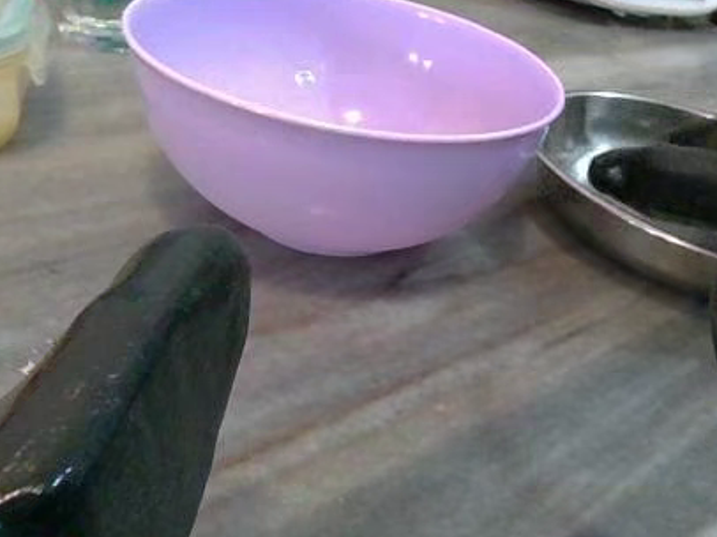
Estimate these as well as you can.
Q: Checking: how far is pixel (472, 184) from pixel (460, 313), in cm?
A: 4.8 cm
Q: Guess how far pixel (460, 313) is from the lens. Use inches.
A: 9.0 in
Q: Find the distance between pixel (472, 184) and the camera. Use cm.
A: 20.1 cm
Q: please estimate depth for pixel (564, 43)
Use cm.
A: 53.1 cm
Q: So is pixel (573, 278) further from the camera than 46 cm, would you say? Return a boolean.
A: false
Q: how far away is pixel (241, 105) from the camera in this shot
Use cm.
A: 18.1 cm
